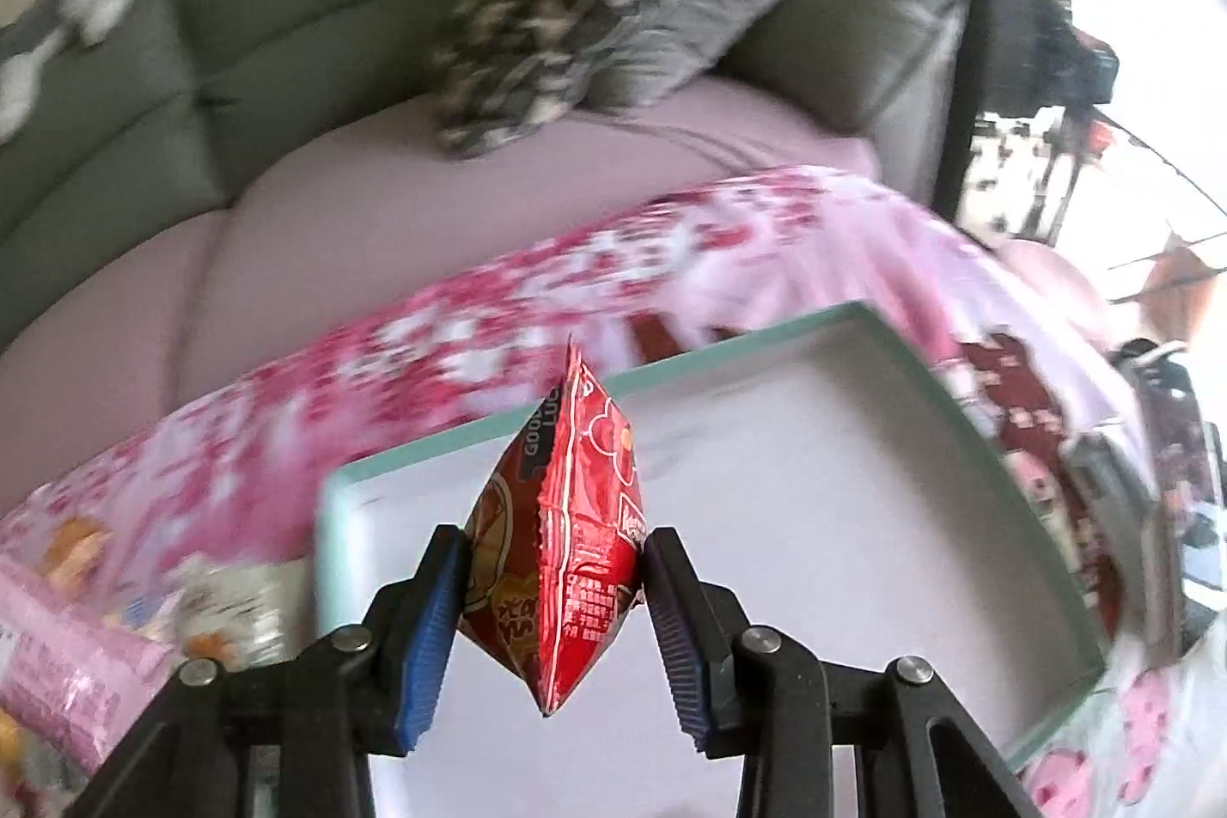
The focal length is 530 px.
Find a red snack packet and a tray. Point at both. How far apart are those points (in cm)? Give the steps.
Red snack packet: pixel (556, 525), depth ≈ 9.4 cm
Tray: pixel (814, 467), depth ≈ 22.2 cm
Offset across the image ≈ 12.2 cm
Depth offset = 22.2 - 9.4 = 12.8 cm
Total distance = sqrt(offset across the image^2 + depth offset^2) = sqrt(12.2^2 + 12.8^2) = 17.7 cm
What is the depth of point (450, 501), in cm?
25.0
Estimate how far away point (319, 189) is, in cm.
54.5
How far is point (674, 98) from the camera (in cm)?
49.7
